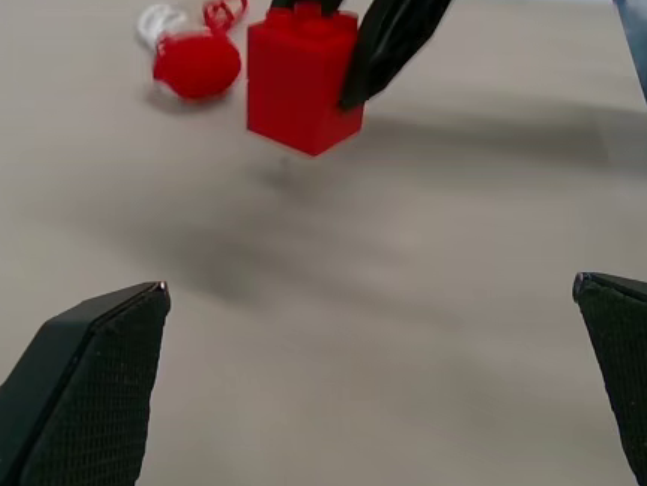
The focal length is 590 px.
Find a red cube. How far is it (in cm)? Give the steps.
Location: (299, 50)
Endpoints: (305, 5), (305, 153)
Size in pixels = 153 - 5 = 148 px
Physical size: about 5.1 cm
Depth = focal length * physical size / size in pixels = 590 * 5.1 / 148 = 20.3 cm
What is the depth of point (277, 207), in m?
0.280
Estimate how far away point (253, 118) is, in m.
0.221
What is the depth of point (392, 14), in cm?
19.7
